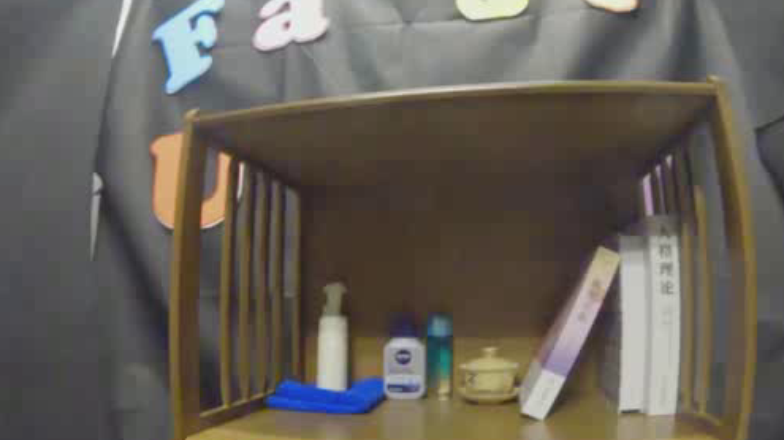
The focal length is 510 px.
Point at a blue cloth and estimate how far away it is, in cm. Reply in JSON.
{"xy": [295, 396], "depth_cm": 66.0}
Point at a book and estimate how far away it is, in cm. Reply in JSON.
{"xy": [577, 317], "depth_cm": 56.9}
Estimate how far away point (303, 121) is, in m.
0.550
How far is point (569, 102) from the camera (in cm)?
48.1
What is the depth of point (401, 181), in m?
0.763
